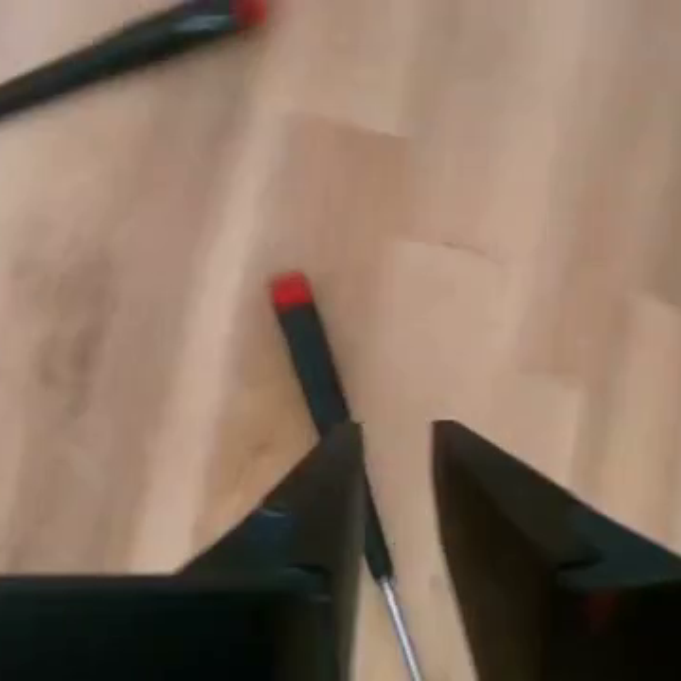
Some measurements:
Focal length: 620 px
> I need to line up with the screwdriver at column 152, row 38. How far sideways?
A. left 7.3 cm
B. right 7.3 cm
A
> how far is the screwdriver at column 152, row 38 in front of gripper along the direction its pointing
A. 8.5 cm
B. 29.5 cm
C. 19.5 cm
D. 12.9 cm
D
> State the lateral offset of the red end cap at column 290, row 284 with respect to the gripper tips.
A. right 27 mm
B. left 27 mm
B
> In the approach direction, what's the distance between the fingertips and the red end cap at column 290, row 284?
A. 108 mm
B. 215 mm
A
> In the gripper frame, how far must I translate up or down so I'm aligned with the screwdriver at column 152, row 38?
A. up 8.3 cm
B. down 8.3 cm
A
